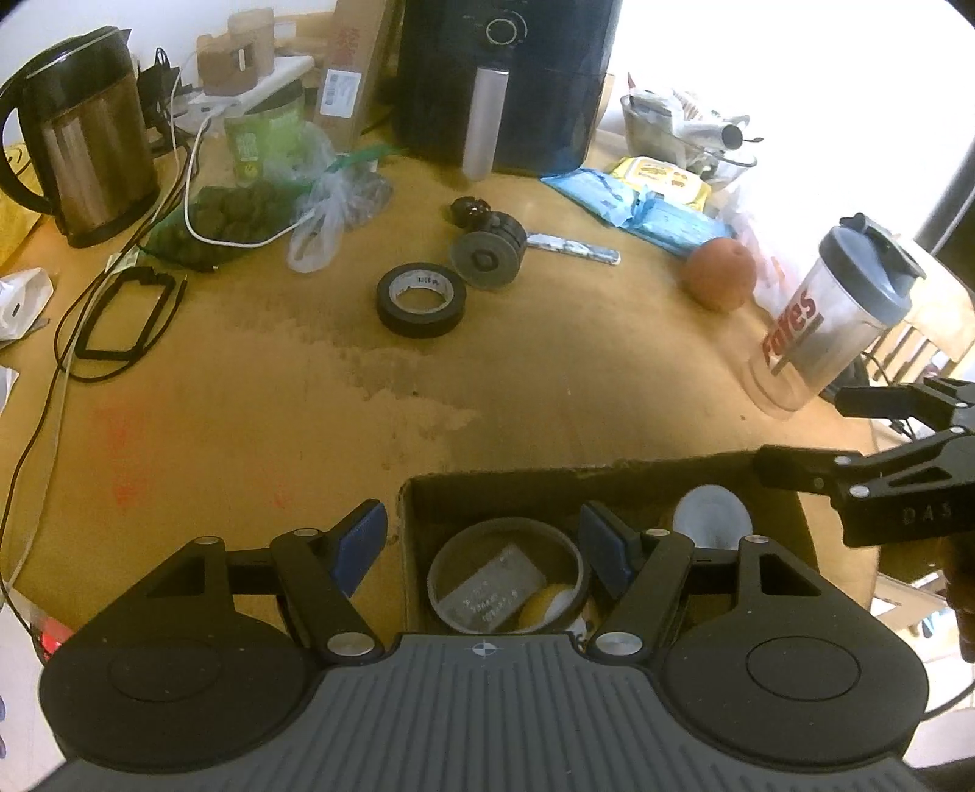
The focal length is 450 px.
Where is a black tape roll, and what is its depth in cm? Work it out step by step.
Position in the image: (411, 323)
Endpoints: (376, 300), (465, 300)
Apparent size = 465 − 376 = 89 px
True size ≈ 7.0 cm
Distance = focal length × true size ÷ apparent size = 450 × 7.0 ÷ 89 = 35.4 cm
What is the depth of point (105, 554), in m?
0.217
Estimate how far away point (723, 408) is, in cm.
35.7
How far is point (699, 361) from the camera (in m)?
0.383
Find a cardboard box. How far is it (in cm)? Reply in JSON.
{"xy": [360, 36], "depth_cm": 35.2}
